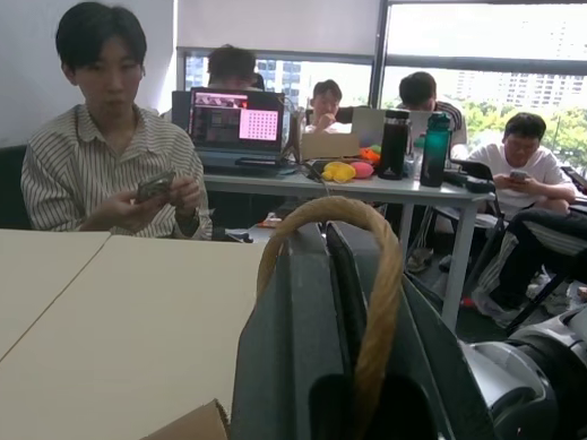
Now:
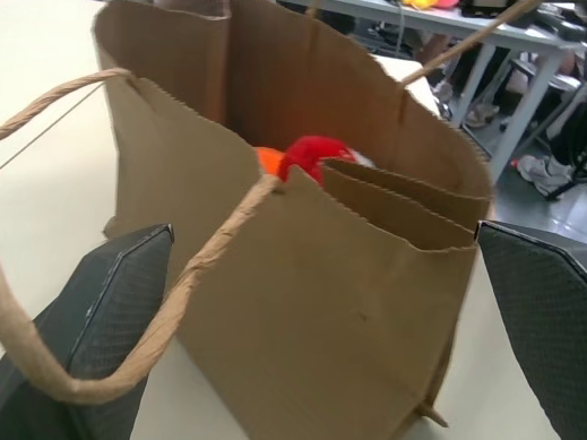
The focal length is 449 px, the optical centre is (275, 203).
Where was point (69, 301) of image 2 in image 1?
on the gripper
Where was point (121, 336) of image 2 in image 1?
on the gripper
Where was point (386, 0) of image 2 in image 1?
[310, 178]
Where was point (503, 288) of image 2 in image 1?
on the gripper
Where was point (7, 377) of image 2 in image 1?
on the gripper
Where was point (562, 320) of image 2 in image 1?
on the gripper
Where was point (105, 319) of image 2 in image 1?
on the gripper
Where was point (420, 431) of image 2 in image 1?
out of view
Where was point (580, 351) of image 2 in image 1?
on the gripper
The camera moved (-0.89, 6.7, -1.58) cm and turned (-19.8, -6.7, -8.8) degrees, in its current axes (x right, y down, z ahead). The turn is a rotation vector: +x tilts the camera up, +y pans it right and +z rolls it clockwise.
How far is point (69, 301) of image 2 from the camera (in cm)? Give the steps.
Same point in image 1: it moves with the camera, so can't triangulate
Depth ≈ 6.3 cm
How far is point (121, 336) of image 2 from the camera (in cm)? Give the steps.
Same point in image 1: it moves with the camera, so can't triangulate
Depth ≈ 6.8 cm
